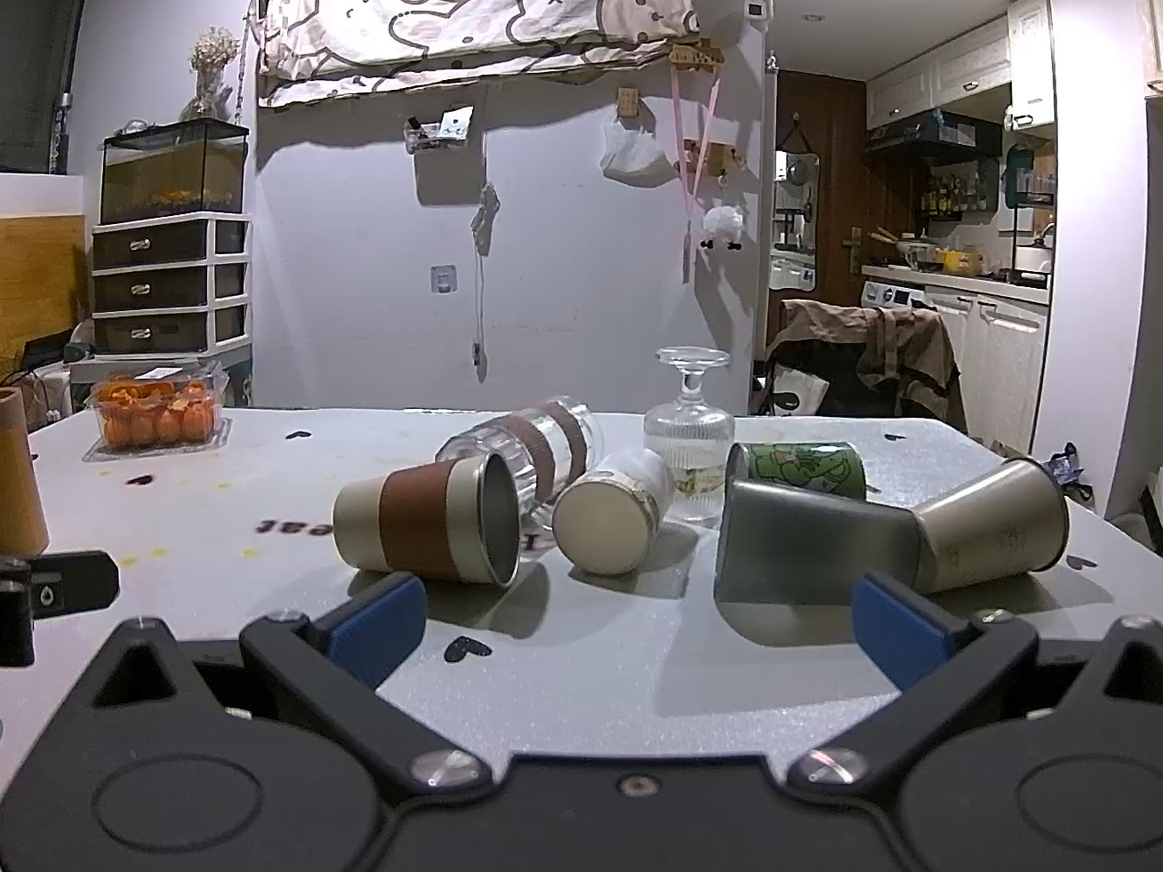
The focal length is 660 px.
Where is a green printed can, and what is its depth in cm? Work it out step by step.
Pixel: (800, 465)
Edges: (733, 452), (864, 473)
Apparent size = √((864 - 733)² + (473 - 452)²) = 133 px
Real size ≈ 8.9 cm
Depth = focal length · real size / apparent size = 660 · 8.9 / 133 = 44.2 cm
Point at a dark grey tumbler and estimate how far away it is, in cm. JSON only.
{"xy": [809, 540], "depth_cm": 35.5}
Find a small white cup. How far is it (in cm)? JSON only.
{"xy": [613, 523], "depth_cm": 39.6}
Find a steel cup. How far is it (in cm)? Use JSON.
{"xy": [996, 527], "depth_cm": 36.2}
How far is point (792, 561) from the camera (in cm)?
35.6
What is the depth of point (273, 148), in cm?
120.4
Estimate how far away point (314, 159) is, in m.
1.222
